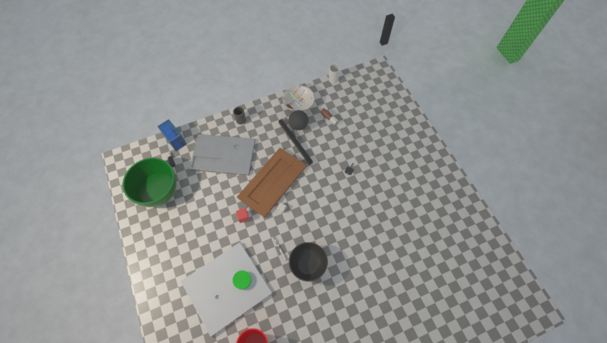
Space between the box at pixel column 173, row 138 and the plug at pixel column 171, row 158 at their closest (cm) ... 1.7
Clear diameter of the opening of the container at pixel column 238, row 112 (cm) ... 3.1
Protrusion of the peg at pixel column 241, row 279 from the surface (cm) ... 1.4
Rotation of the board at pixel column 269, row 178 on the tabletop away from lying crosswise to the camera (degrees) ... 54
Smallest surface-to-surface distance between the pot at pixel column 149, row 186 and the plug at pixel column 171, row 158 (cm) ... 2.3
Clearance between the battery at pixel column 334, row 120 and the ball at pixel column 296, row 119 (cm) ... 5.7
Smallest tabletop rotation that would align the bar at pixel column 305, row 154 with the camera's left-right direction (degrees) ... 57
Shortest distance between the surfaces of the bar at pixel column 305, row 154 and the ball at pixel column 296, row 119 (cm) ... 0.9
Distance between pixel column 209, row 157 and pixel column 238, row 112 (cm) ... 18.5
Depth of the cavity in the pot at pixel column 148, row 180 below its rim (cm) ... 6.7
